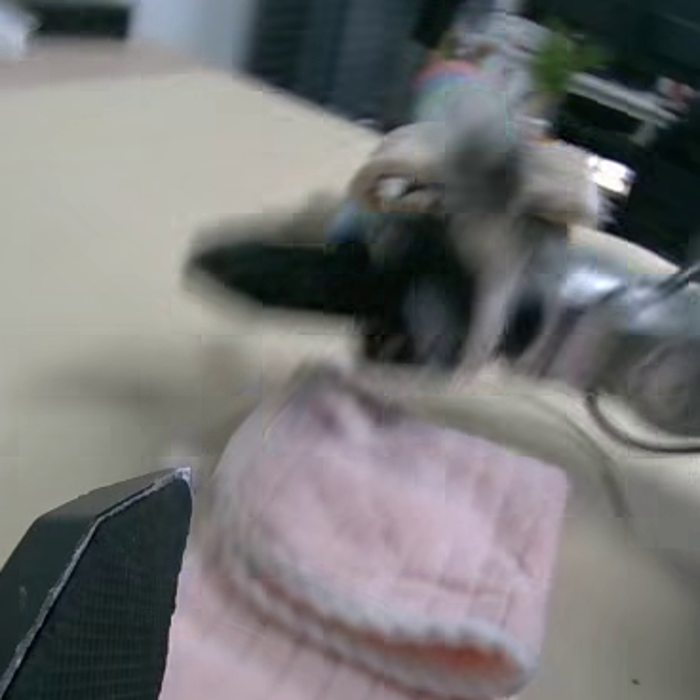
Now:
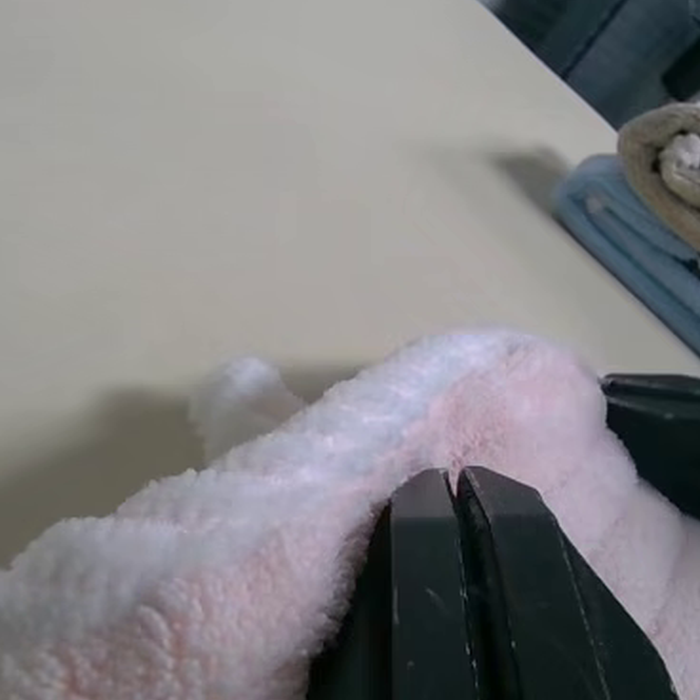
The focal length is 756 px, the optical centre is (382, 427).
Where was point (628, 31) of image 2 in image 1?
[365, 14]
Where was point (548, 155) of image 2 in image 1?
[319, 197]
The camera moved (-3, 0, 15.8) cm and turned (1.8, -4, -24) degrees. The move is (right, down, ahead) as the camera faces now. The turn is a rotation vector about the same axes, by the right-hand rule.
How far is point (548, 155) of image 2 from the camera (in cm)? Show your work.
Match in image 1: (319, 197)
Lens distortion: small
Corrected for the turn = (319, 197) rotated by (-1.8, 4, 24) degrees = (464, 227)
Shift in x = 464 - 548 = -84 px
Pixels from centre = 464 - 382 = 82 px
Depth = (focal length * move right - pixels from centre * move ahead) / shift = (756 * (-3) - 82 * 15.8) / (-84) = (-2268 - 1295.6) / (-84) = -3563.6 / (-84) = 42.4 cm
